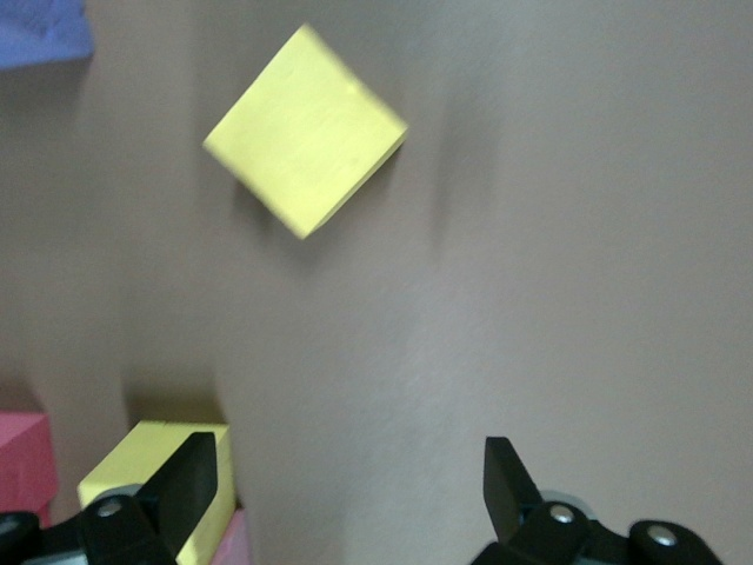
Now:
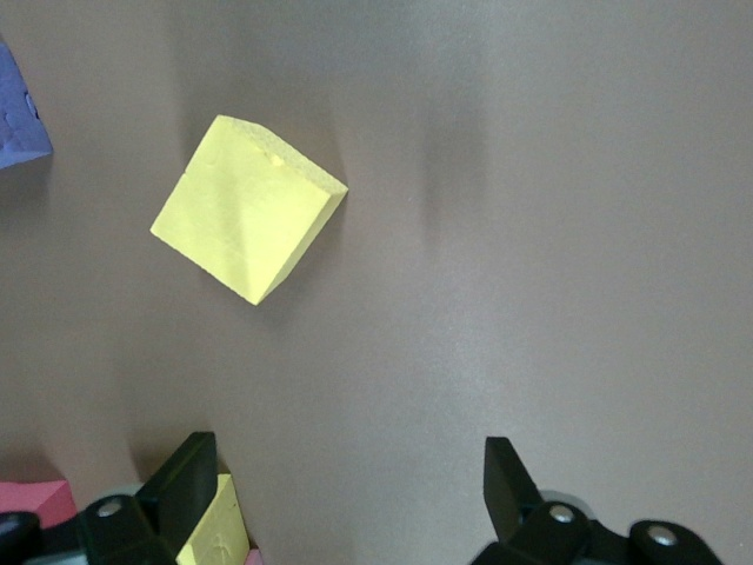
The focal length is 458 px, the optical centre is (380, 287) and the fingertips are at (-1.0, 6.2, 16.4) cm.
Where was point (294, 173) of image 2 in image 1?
[367, 104]
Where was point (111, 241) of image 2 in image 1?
[141, 159]
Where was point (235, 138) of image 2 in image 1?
[314, 56]
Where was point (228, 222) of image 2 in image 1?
[290, 144]
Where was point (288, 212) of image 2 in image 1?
[355, 143]
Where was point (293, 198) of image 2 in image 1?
[363, 129]
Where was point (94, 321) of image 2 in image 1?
[107, 244]
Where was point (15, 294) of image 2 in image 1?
[24, 203]
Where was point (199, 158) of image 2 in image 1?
[272, 71]
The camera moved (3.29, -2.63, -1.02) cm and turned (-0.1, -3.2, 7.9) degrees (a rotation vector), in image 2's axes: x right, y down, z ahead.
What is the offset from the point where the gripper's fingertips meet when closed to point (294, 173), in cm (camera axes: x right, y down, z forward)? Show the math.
Same point in image 1: (367, 104)
Lens distortion: small
Without the rotation = (367, 104) rotated by (0.1, 3.2, -7.9) degrees = (367, 105)
Parallax in x = 367 - 294 = 73 px
Pixels from centre = 367 - 380 = -13 px
Depth = (focal length × move right - pixels from centre × move ahead) / parallax = (458 × 3.29 - (-13) × (-1.02)) / 73 = (1506.82 - 13.26) / 73 = 1493.56 / 73 = 20.5 cm
Right of the camera = (x - centre x) × depth / focal length = (294 - 380) × 20.5 / 458 = -3.8 cm
Down from the camera = (y - centre y) × depth / focal length = (173 - 287) × 20.5 / 458 = -5.1 cm
From the fingertips = (right, down, depth) - fingertips = (-3.8, -5.1, 20.5) - (-1.0, 6.2, 16.4) = (-2.8, -11.3, 4.1) cm
Between the fingers? no
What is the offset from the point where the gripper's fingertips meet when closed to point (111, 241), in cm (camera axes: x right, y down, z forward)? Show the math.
Same point in image 1: (141, 159)
Lens distortion: small
Without the rotation = (141, 159) rotated by (0.1, 3.2, -7.9) degrees = (158, 193)
Parallax in y = 193 - 241 = -48 px
Pixels from centre = 193 - 287 = -94 px
Depth = (focal length × move down - pixels from centre × move ahead) / parallax = (458 × (-2.63) - (-94) × (-1.02)) / (-48) = (-1204.54 - 95.88) / (-48) = -1300.42 / (-48) = 27.1 cm
Right of the camera ≈ -16.1 cm
Down from the camera ≈ -2.7 cm
From the fingertips = (right, down, depth) - fingertips = (-16.1, -2.7, 27.1) - (-1.0, 6.2, 16.4) = (-15.1, -8.9, 10.7) cm
Between the fingers? no
